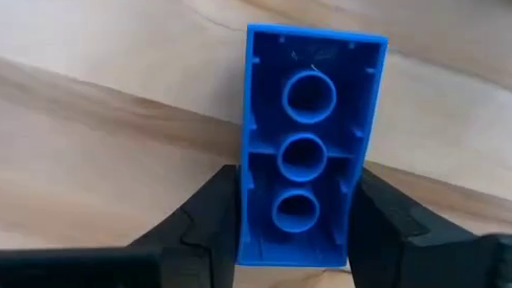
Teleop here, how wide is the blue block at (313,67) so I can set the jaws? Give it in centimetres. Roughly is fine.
3
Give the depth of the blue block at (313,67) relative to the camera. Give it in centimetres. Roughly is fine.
9
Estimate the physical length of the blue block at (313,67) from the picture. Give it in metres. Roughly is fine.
0.06
